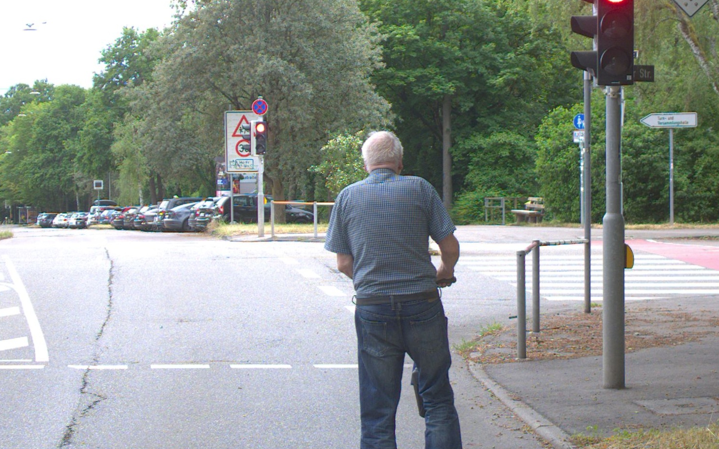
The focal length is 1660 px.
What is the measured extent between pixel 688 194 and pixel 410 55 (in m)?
19.2

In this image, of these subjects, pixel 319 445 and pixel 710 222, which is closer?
pixel 319 445

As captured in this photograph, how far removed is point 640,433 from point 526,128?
171ft

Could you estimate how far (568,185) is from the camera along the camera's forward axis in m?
49.0

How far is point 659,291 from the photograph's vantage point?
2374cm

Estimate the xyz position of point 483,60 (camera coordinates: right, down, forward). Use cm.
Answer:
(457, -599, 6111)

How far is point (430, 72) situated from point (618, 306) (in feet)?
131

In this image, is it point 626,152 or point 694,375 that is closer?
point 694,375

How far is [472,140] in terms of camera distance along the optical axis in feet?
203

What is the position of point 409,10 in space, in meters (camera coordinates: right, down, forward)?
(1.86, -7.90, 61.61)

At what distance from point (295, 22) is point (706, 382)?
39.0 meters

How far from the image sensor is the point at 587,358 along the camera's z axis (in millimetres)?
14936

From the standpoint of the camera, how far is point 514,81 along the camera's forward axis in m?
60.4

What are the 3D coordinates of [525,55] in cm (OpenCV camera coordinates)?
(607, -616, 6094)

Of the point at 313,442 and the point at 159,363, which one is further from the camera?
the point at 159,363

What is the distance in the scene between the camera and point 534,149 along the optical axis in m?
60.3

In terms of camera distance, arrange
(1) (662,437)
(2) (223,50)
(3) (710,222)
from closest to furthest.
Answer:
(1) (662,437) → (3) (710,222) → (2) (223,50)

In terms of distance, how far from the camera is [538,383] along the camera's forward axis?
43.3 ft

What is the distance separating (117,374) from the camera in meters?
13.8

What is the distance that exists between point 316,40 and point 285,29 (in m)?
1.13

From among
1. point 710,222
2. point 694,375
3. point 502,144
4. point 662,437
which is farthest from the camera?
point 502,144

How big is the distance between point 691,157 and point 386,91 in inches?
489

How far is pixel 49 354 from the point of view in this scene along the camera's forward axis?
50.1 feet
